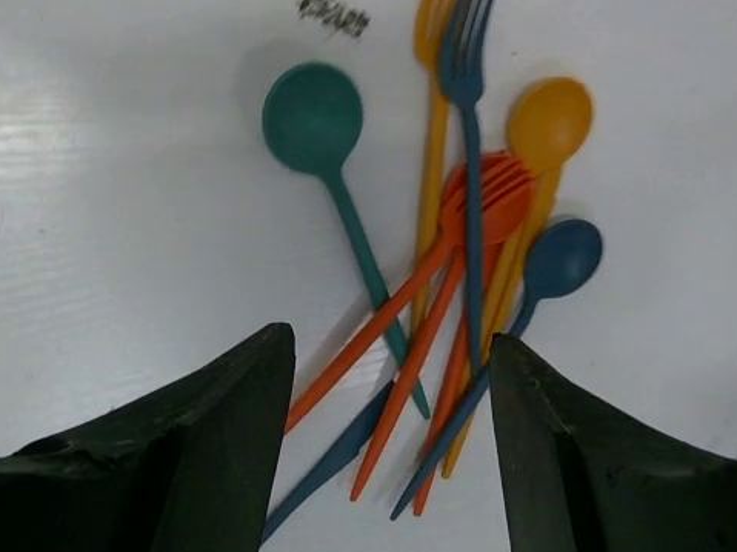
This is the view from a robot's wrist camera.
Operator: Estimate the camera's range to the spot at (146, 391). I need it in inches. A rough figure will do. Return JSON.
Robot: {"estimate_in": 10}
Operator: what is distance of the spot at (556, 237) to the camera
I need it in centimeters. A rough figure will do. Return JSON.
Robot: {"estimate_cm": 29}
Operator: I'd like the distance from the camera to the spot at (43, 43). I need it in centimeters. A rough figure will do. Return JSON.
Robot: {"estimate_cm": 21}
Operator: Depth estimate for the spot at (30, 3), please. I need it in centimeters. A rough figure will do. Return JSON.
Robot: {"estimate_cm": 21}
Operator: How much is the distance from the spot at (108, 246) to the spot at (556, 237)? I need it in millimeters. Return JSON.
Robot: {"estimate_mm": 196}
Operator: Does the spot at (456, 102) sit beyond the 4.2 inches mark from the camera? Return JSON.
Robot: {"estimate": true}
